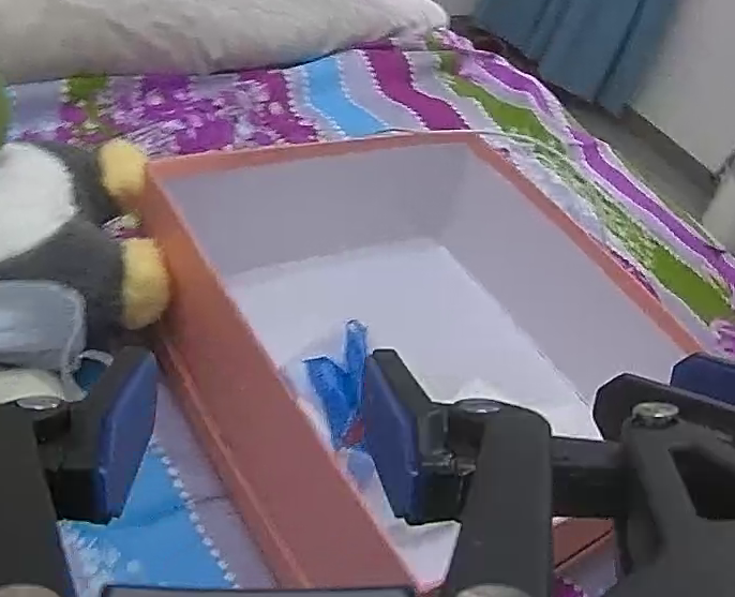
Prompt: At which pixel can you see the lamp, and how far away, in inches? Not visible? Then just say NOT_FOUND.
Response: NOT_FOUND

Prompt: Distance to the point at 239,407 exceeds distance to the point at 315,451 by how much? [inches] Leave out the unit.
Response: 2.4

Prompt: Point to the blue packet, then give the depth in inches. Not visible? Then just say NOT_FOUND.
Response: 334,372, 21.4 inches

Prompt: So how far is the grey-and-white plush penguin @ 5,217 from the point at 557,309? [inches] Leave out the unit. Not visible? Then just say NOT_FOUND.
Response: 16.9

